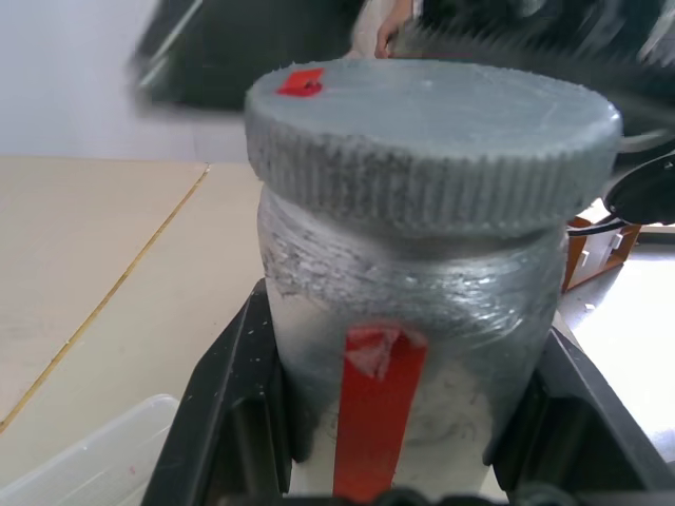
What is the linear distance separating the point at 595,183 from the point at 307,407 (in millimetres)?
51

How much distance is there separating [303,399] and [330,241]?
0.026 m

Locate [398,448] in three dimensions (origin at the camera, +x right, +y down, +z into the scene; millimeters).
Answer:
(9, 29, 62)

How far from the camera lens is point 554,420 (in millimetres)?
61

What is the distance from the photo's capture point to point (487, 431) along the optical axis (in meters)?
0.064

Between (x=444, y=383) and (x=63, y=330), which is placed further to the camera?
(x=63, y=330)

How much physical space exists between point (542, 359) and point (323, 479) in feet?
0.135

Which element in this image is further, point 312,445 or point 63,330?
point 63,330

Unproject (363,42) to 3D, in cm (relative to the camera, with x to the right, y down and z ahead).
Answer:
(0.6, -5.0, 9.8)

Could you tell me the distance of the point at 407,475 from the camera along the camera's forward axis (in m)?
0.066

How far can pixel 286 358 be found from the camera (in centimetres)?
6.3

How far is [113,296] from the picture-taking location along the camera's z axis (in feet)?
1.176

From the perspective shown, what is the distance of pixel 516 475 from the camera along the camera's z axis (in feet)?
0.221

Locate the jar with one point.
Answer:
[406,349]

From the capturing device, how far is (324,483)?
0.070m

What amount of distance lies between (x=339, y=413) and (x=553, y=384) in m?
0.032

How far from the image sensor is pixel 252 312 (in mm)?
73
